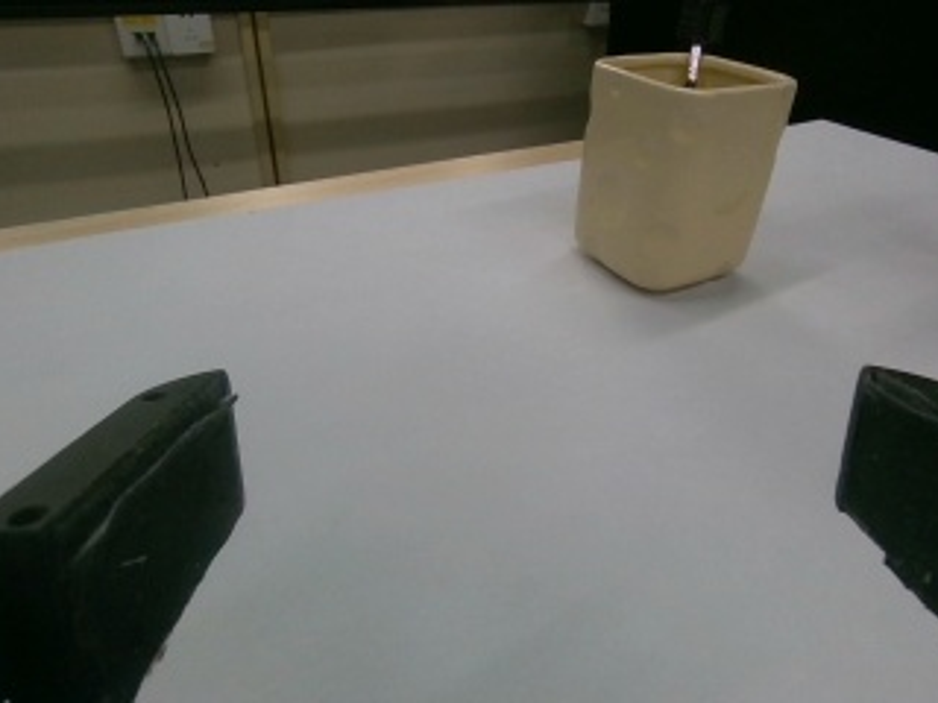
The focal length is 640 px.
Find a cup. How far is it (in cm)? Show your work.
Position in the image: (678, 168)
Endpoints: (667, 288), (693, 85)
Span in pixels = √((693 − 667)² + (288 − 85)²) = 205 px
Real span ≈ 10.3 cm
Distance from the camera = focal length × real span / span in pixels = 640 × 10.3 / 205 = 32.2 cm
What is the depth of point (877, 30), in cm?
93.1
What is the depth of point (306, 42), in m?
1.414
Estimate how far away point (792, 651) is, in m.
0.181
